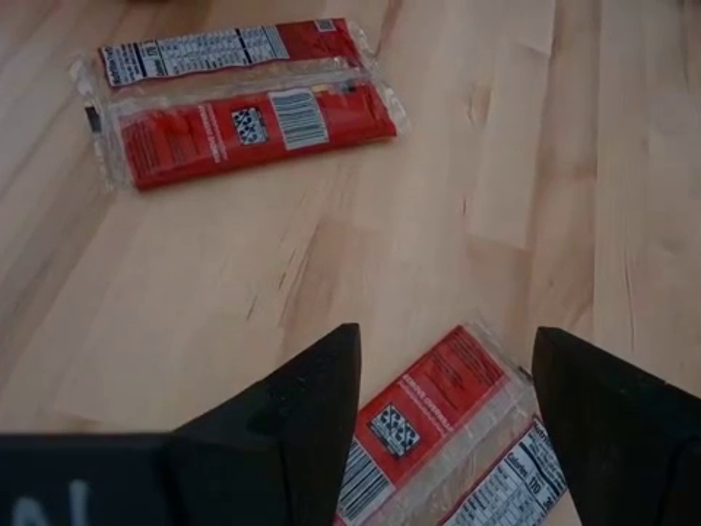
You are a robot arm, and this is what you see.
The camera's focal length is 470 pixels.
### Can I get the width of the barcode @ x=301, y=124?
Around 27 mm.

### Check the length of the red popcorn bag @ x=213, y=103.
Around 183 mm.

